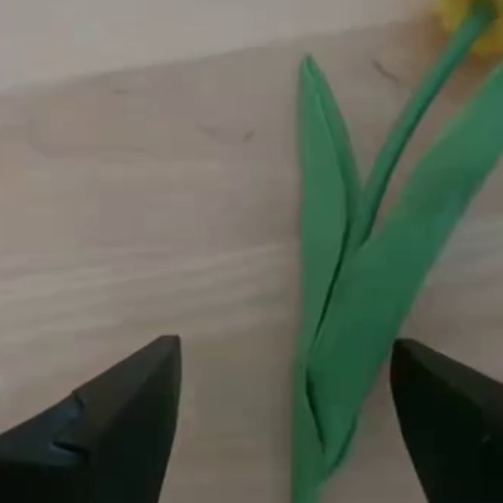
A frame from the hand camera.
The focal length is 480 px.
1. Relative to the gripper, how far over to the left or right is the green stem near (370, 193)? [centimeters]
2.0 cm to the right to line up with the green stem near (370, 193).
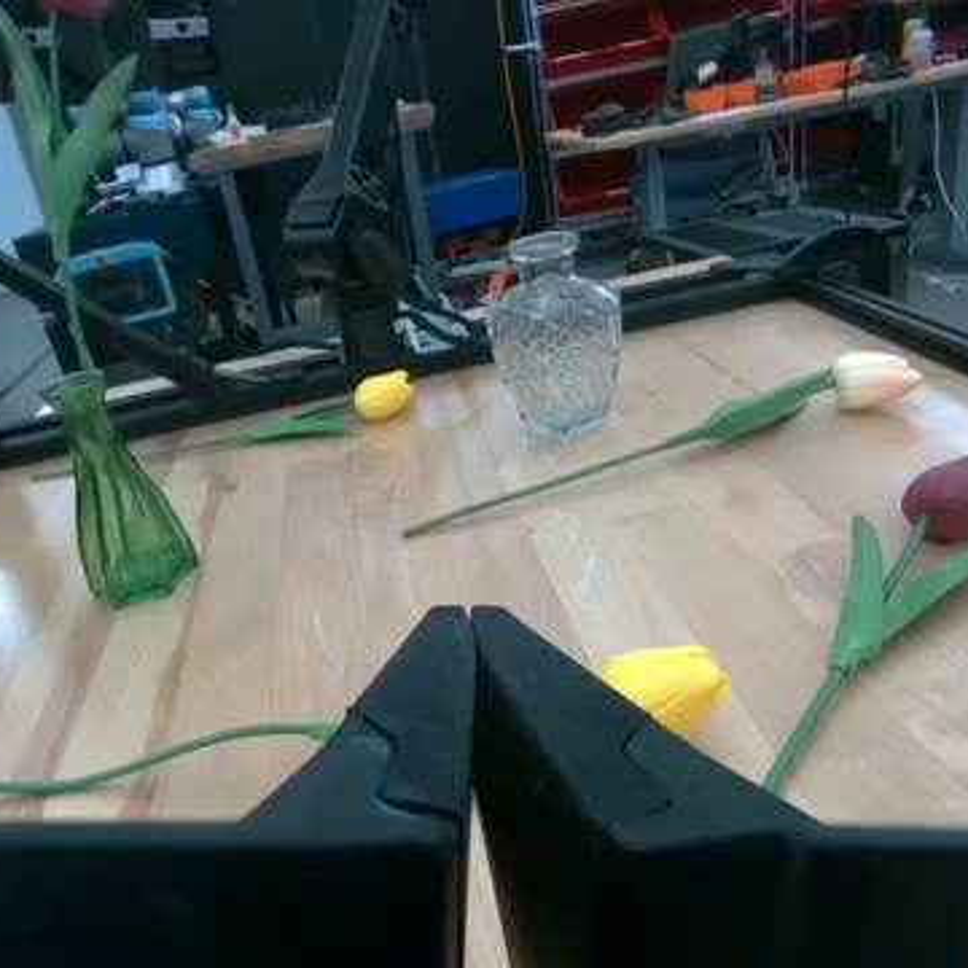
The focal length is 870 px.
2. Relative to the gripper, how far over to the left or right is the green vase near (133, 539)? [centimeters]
15.8 cm to the left to line up with the green vase near (133, 539).
